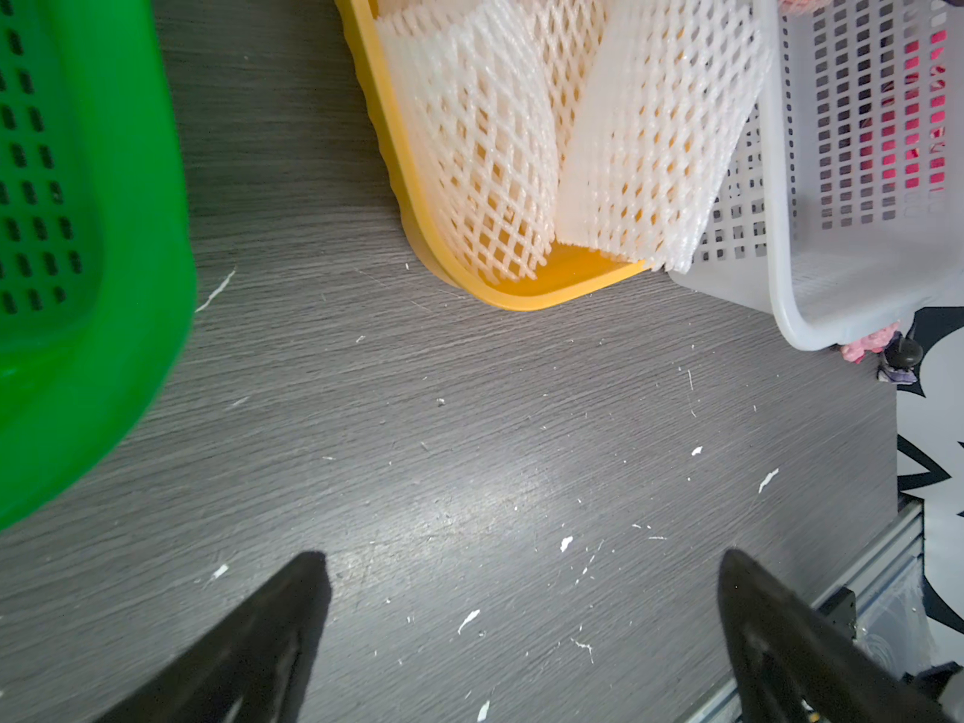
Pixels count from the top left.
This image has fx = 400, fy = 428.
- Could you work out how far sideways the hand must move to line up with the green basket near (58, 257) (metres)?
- left: 0.166 metres
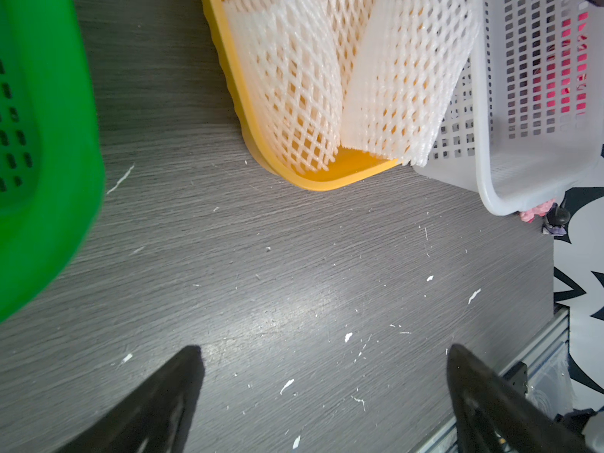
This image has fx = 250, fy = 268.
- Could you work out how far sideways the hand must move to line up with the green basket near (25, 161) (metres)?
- left: 0.166 metres
